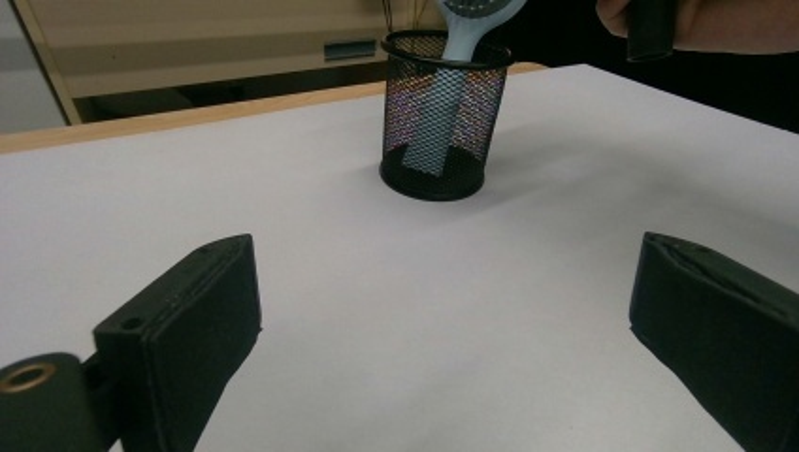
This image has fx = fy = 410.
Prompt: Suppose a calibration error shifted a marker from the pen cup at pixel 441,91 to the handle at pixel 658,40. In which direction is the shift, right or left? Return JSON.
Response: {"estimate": "right"}

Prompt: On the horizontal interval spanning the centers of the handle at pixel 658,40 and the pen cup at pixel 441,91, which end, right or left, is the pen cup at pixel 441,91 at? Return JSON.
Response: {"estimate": "left"}

